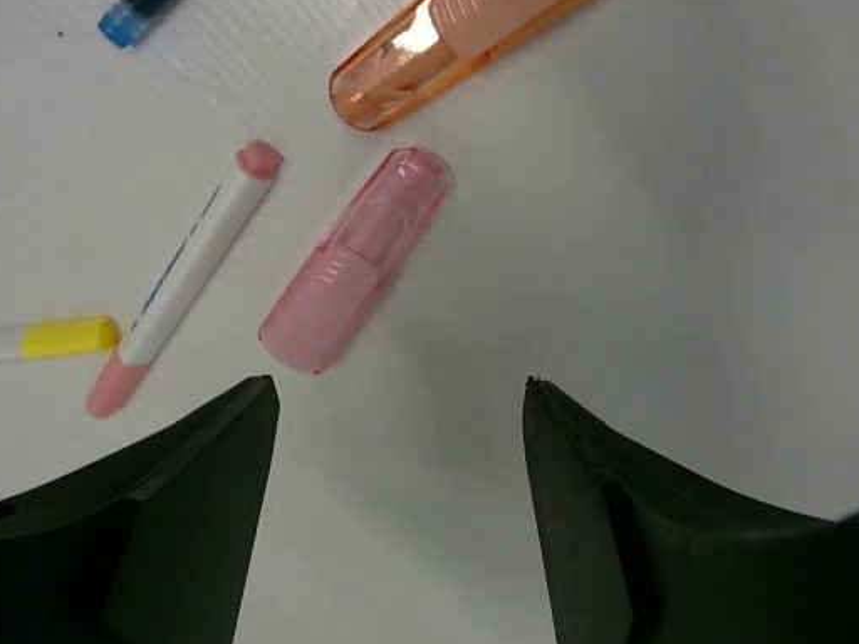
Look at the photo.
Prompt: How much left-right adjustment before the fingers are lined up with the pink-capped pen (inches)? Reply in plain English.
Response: I'd say 2.9 in to the left.

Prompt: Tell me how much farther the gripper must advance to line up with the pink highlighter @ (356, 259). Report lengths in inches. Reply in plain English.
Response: Close to 2.5 in.

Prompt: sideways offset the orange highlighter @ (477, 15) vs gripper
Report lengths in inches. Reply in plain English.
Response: Roughly 0.8 in to the right.

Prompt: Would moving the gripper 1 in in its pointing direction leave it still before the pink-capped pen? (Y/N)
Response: Y

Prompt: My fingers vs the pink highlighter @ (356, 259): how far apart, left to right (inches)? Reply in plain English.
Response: Should be 0.5 in to the left.

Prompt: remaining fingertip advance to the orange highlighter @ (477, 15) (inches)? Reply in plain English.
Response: Roughly 3.5 in ahead of the tips.

